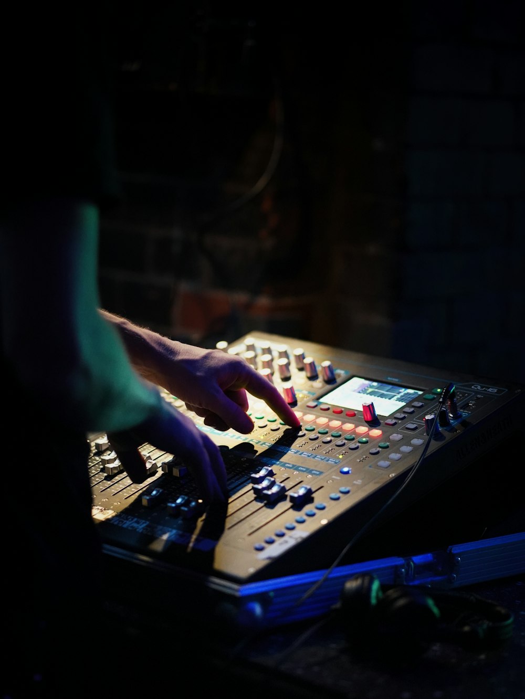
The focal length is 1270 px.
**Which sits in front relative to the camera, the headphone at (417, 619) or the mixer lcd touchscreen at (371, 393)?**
the headphone

